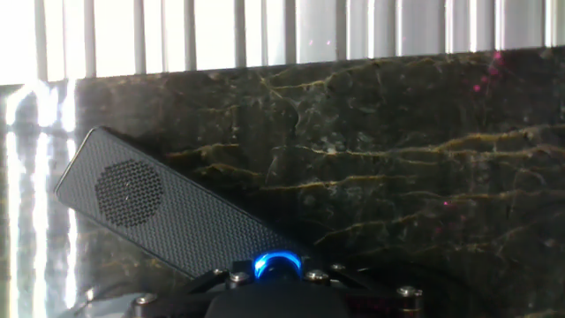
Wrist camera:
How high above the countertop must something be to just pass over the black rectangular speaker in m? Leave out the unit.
0.06
